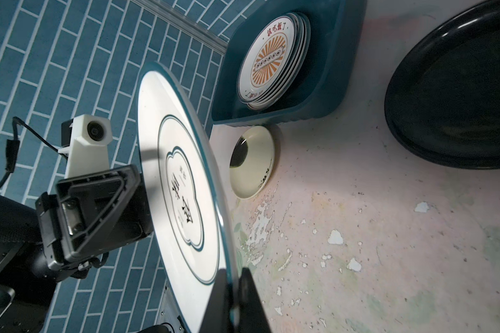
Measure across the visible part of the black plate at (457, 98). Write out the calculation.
True size ≈ 14.6 cm
Opposite edges: (457, 15), (457, 167)
Apparent size = 167 - 15 = 152 px
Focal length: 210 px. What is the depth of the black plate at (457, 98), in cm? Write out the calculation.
Depth = focal length × true size / apparent size = 210 × 14.6 / 152 = 20.2 cm
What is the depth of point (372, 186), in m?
0.261
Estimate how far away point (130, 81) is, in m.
0.648
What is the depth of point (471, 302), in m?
0.175
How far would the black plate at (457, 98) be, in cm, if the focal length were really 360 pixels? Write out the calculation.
Depth = focal length × true size / apparent size = 360 × 14.6 / 152 = 34.6 cm
